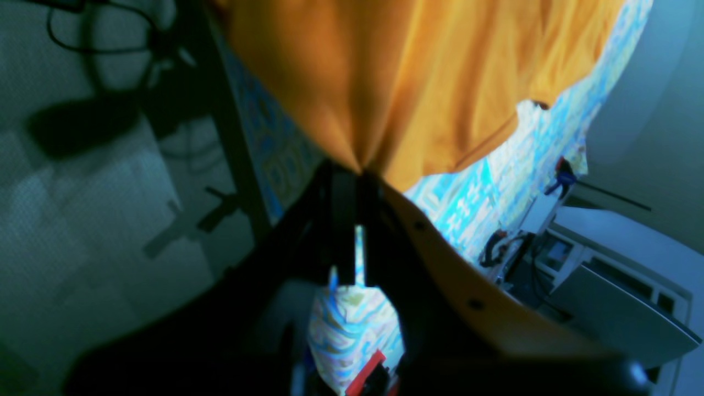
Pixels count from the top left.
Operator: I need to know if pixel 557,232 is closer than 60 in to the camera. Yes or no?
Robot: no
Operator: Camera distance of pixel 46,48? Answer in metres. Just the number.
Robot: 0.538
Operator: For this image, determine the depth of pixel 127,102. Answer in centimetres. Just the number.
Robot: 66.1
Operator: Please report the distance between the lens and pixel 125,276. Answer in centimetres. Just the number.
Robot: 84.2
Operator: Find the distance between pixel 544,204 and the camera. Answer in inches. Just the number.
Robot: 32.0
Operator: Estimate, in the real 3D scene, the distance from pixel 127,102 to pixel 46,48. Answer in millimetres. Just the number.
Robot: 150
